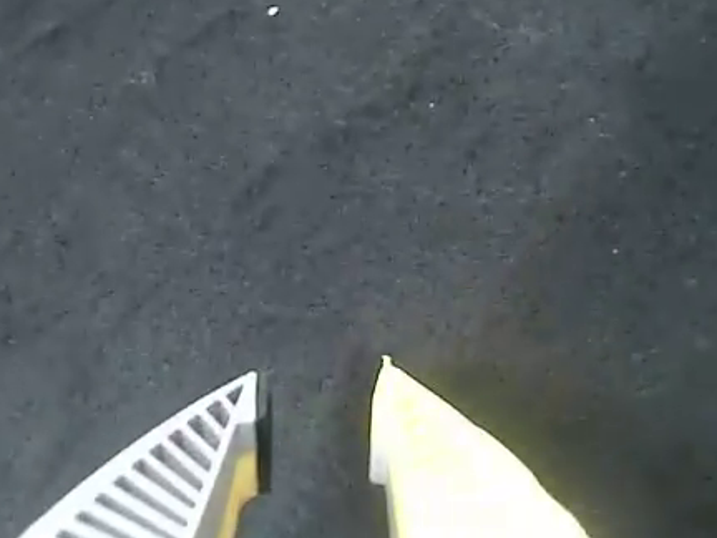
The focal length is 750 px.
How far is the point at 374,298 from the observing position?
14.2 cm

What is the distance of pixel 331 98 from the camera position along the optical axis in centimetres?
14.7

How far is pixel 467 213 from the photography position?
141mm

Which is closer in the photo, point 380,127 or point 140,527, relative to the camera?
point 140,527

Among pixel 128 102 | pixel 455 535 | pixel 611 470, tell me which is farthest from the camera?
pixel 128 102

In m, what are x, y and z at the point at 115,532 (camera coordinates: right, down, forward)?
(-0.029, 0.032, 0.089)

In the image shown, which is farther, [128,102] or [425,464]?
[128,102]

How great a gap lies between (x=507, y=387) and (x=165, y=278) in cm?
6.8

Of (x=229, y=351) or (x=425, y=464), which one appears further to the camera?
(x=229, y=351)

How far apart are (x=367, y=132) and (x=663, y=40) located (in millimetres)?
55

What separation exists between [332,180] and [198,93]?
1.32 inches

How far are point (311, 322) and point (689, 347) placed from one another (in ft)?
0.216

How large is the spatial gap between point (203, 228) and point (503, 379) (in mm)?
64

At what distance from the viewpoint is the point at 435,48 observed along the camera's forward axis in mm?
146

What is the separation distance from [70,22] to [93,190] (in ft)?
0.122

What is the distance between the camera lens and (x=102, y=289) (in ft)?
0.489

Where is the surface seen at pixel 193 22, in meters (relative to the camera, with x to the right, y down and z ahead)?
(-0.034, -0.050, 0.153)

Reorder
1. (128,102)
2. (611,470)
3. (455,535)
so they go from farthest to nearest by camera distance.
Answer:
(128,102), (611,470), (455,535)

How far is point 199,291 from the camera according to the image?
14.6 centimetres

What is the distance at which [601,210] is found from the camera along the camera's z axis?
5.43 inches

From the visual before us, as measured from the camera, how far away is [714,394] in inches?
5.19

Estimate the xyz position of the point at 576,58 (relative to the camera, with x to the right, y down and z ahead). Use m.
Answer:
(0.040, -0.038, 0.142)

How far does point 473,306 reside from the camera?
13.9 centimetres
